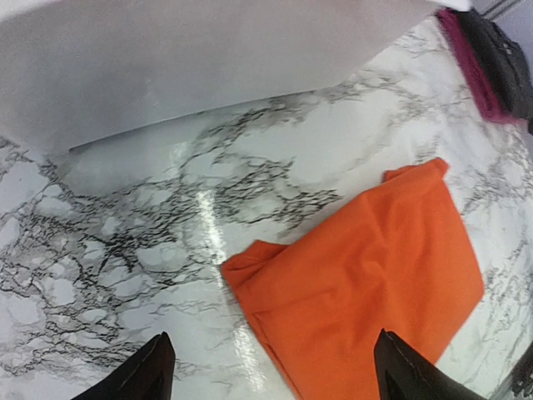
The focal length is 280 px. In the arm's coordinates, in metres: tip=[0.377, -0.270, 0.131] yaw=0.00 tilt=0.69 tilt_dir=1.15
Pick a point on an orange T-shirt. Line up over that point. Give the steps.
Orange T-shirt: at (389, 264)
Going straight down, the gripper lands at: (225, 302)
Offset right in the image: about 0.136 m
Offset up in the image: about 0.025 m
Image right, in the arm's axes = (cos(yaw), sin(yaw)) = (cos(0.00), sin(0.00)) = (1.000, 0.000)
Image up, in the arm's axes = (-sin(yaw), cos(yaw)) = (0.000, 1.000)
Move = offset right * image right + offset up * image up = 0.136 * (1.000, 0.000) + 0.025 * (0.000, 1.000) = (0.136, 0.025) m
Target = tip + move = (0.377, -0.270) + (0.136, 0.025) = (0.513, -0.245) m
Length of the move = sqrt(0.136^2 + 0.025^2) = 0.138 m
Lined up already (within 0.02 m)? 0.138 >= 0.02, so no
